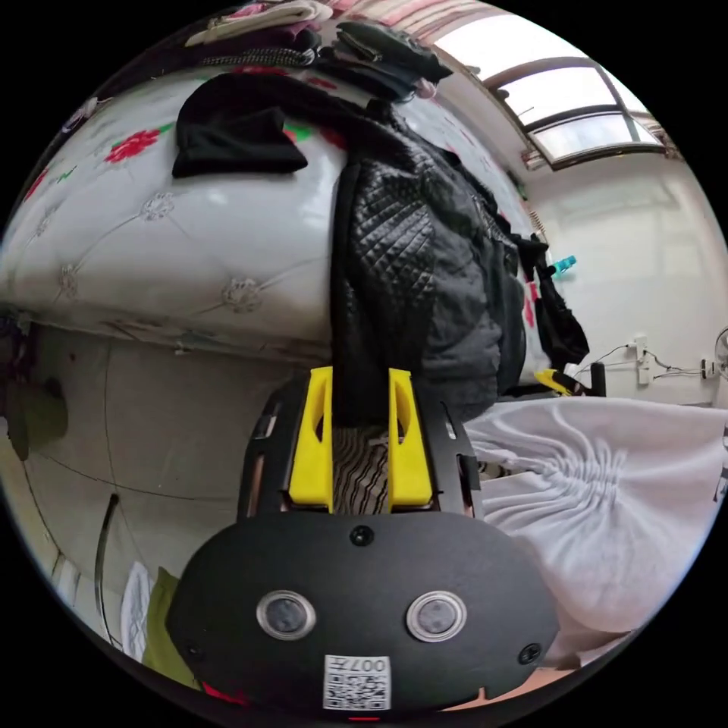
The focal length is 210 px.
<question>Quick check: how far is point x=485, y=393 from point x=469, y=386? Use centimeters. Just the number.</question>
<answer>4.5</answer>
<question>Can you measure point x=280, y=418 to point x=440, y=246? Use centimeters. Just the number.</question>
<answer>25.1</answer>
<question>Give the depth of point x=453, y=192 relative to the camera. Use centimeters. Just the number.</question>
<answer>23.9</answer>
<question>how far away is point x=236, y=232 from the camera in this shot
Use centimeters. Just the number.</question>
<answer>12.4</answer>
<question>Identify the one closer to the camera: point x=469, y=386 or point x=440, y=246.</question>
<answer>point x=440, y=246</answer>
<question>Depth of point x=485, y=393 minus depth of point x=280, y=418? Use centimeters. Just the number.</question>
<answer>21.0</answer>
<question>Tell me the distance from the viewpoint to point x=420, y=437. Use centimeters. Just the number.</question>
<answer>8.1</answer>
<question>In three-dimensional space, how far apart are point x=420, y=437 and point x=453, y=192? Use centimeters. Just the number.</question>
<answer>35.0</answer>
